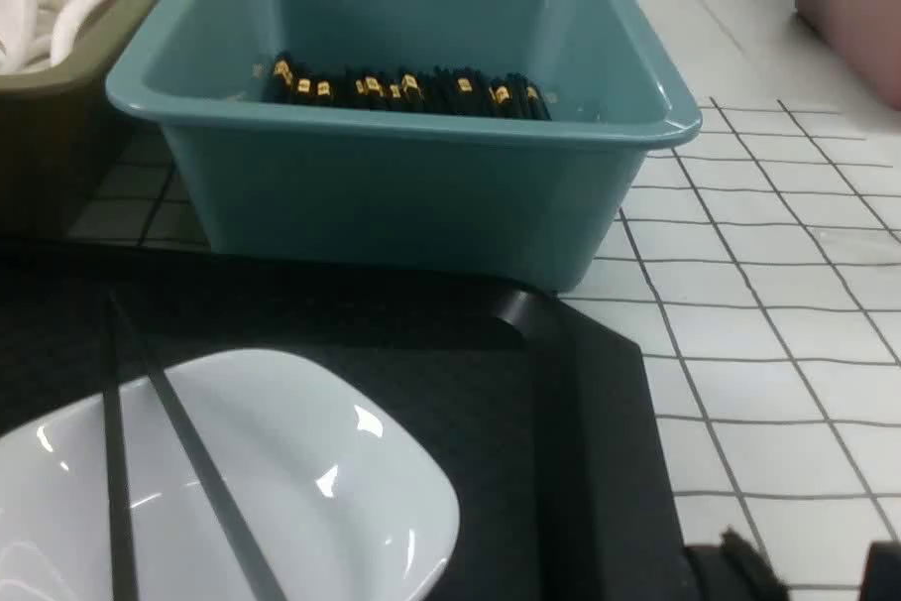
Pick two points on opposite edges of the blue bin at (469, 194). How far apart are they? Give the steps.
Physical size ~ 19.3 cm
Edge pixels: (169, 144), (675, 144)
Size in the image = 675 - 169 = 506 px
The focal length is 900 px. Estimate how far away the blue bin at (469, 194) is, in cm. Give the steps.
Depth = focal length * physical size / size in the image = 900 * 19.3 / 506 = 34.3 cm
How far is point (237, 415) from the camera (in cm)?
30.0
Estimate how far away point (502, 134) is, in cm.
33.4
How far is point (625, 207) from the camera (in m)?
0.48
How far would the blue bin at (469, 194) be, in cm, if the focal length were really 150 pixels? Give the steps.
Depth = focal length * physical size / size in the image = 150 * 19.3 / 506 = 5.7 cm
